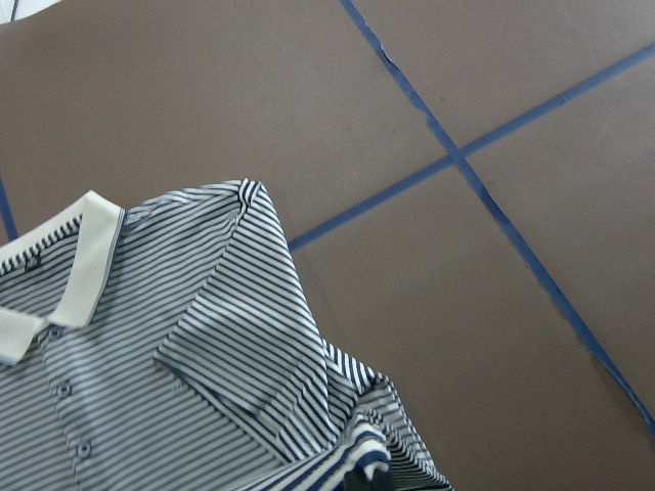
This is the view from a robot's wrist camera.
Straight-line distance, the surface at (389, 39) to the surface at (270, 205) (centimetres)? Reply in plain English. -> The distance from the surface at (389, 39) to the surface at (270, 205) is 21.2 centimetres.
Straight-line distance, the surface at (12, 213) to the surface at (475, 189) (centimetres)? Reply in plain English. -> The distance from the surface at (12, 213) to the surface at (475, 189) is 43.5 centimetres.
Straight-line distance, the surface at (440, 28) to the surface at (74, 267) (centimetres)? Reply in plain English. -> The distance from the surface at (440, 28) to the surface at (74, 267) is 41.5 centimetres.
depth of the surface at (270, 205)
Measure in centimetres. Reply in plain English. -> The range from the camera to the surface at (270, 205) is 41.2 centimetres.
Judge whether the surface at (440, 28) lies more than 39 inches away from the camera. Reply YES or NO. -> NO
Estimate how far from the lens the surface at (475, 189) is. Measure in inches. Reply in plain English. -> Along the camera's viewing axis, the surface at (475, 189) is 16.1 inches out.
